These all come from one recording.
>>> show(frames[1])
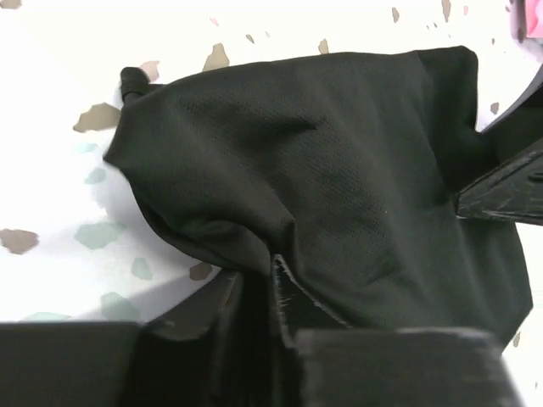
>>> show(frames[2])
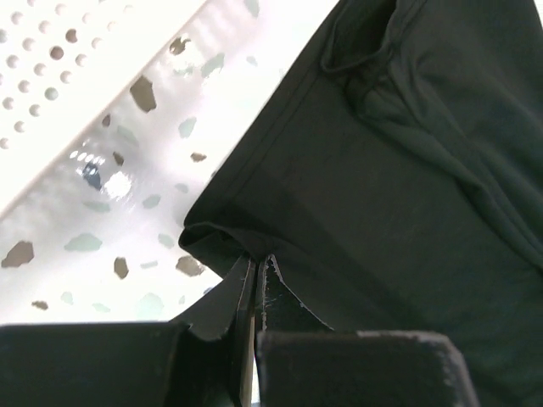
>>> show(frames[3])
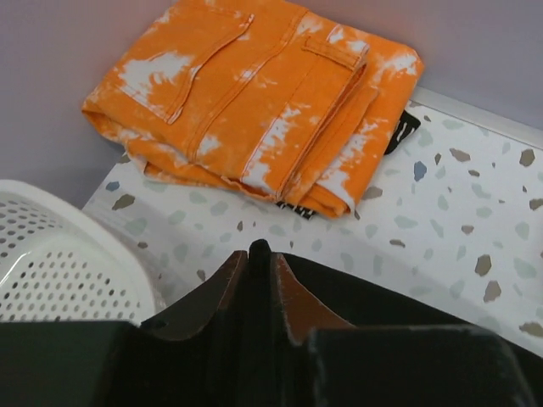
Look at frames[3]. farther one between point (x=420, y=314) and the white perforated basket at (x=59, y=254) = white perforated basket at (x=59, y=254)
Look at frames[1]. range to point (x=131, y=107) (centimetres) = 12.6
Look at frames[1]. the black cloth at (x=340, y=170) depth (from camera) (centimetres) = 16.5
